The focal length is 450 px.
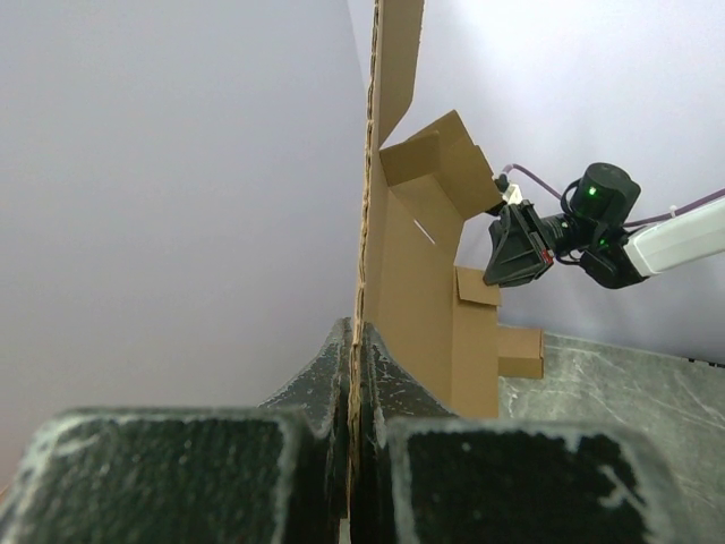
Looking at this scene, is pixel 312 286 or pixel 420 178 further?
pixel 312 286

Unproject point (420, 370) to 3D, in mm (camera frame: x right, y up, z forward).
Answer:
(60, -96, 449)

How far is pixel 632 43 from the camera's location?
0.652m

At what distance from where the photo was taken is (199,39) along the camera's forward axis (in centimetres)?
64.9

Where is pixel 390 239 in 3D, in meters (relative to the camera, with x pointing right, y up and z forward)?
(0.028, 0.035, 0.439)

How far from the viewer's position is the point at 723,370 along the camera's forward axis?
0.757 meters

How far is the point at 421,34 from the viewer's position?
0.826 m

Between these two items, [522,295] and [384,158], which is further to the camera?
[522,295]

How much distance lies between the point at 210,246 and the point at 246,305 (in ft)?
0.442

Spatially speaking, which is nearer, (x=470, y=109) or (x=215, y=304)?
(x=215, y=304)

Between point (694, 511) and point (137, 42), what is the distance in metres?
0.960

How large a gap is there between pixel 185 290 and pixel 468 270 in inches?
17.09

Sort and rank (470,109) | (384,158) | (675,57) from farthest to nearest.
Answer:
(470,109), (675,57), (384,158)

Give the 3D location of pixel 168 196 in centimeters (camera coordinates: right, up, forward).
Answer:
(-28.4, 11.5, 64.8)

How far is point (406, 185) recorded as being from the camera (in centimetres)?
47.0

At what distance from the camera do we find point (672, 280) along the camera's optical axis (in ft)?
2.570

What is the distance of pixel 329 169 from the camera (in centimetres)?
91.0

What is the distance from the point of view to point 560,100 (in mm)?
746

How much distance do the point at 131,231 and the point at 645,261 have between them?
0.679 metres

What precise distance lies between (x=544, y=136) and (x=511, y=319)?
0.426 metres

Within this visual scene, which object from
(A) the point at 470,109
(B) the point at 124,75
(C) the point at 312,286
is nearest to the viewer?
(B) the point at 124,75

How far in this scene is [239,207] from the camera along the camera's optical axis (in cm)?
75.1

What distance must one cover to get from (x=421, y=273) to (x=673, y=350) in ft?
2.148
